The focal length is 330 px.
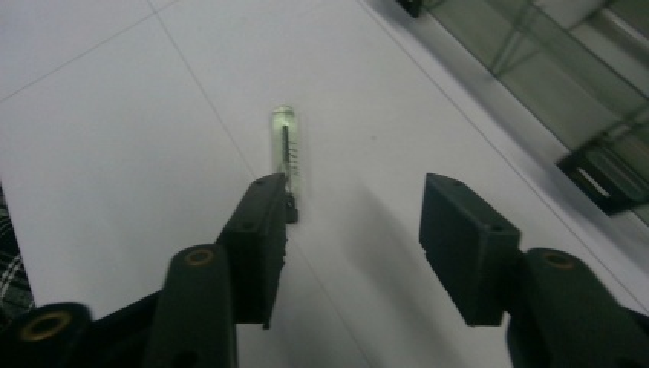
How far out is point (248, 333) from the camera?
5.06 inches

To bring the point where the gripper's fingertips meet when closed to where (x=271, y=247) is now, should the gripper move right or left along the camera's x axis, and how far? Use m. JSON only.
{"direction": "left", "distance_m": 0.021}

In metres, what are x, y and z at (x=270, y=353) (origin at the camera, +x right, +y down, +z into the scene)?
(-0.020, 0.064, 0.126)

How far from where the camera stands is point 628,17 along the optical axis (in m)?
0.147

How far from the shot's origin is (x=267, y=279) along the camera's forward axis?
73 millimetres

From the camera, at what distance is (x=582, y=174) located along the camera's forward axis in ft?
0.398

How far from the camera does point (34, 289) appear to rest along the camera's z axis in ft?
0.469

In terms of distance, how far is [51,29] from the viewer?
0.616 feet

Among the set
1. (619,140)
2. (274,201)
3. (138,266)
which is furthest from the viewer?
(138,266)

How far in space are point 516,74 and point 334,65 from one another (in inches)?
3.12

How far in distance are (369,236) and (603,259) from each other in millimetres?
87

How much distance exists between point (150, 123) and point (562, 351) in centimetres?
17.4

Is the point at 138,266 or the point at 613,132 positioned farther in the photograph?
the point at 138,266

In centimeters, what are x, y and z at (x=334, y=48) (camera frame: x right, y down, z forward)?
(0.5, -6.7, 16.4)

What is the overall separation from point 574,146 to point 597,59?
0.040m

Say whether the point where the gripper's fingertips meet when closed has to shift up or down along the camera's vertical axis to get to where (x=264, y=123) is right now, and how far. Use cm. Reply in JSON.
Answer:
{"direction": "up", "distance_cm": 3.5}

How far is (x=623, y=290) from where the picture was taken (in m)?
0.119

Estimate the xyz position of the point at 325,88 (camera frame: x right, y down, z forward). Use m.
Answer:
(0.001, -0.045, 0.158)

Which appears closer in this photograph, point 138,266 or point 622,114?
point 622,114

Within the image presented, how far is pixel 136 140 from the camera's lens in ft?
0.525

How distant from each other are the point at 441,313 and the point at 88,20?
23.5 centimetres

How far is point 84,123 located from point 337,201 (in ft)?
0.439

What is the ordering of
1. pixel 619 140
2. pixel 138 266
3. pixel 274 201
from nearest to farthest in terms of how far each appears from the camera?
1. pixel 274 201
2. pixel 619 140
3. pixel 138 266

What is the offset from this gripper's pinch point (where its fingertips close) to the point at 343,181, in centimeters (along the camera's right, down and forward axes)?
(0.0, -0.7, 3.1)

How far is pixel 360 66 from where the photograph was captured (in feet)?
0.523

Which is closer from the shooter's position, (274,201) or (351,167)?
(274,201)

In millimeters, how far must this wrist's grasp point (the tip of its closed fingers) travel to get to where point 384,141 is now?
46
